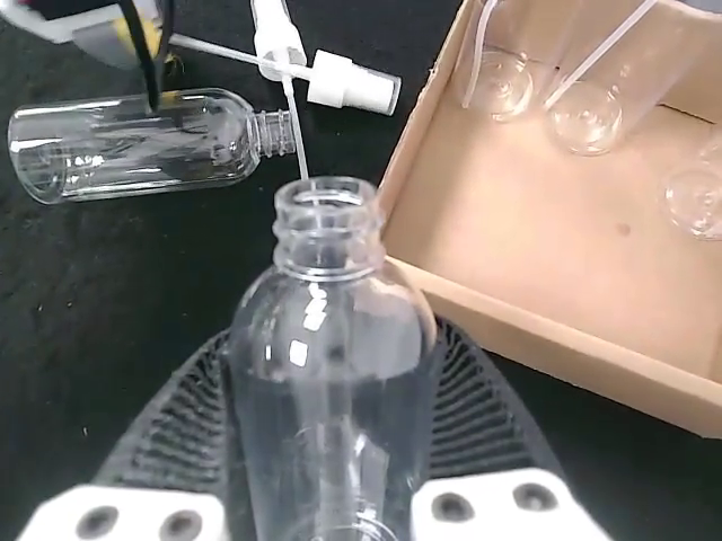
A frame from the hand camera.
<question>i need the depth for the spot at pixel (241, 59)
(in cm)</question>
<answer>Approximately 25.5cm.</answer>
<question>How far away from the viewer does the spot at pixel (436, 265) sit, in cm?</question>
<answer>Approximately 22.4cm.</answer>
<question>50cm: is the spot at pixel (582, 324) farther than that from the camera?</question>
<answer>No.</answer>
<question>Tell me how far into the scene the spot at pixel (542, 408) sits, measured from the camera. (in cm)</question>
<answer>Approximately 20.9cm.</answer>
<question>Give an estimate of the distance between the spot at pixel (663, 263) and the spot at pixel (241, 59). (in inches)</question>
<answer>Approximately 8.6in.</answer>
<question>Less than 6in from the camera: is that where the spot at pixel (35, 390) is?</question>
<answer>No.</answer>
